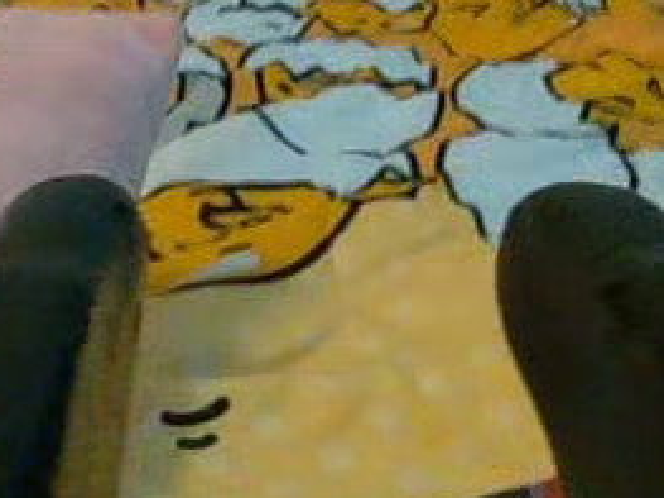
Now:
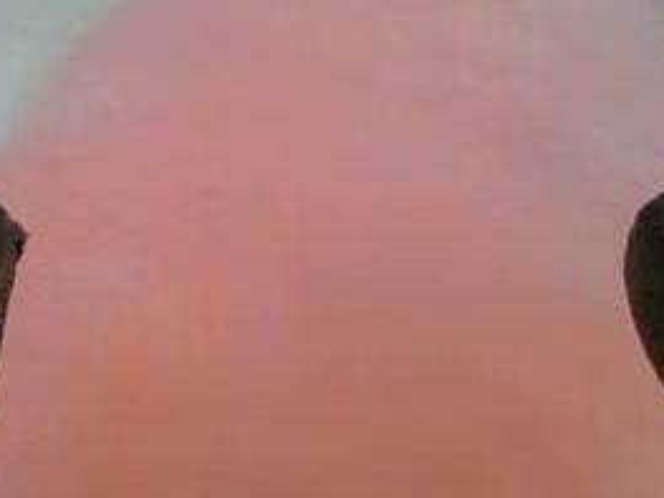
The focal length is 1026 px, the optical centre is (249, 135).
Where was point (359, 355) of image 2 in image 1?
out of view
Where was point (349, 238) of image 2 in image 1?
out of view
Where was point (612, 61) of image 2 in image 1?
out of view
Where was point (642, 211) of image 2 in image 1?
on the gripper
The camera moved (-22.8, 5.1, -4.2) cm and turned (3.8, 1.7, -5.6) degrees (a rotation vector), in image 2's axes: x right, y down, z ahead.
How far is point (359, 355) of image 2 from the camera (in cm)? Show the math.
Same point in image 1: out of view, so can't triangulate
Estimated depth ≈ 16.6 cm
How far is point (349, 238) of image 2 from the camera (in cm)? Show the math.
Same point in image 1: out of view, so can't triangulate
Estimated depth ≈ 19.0 cm
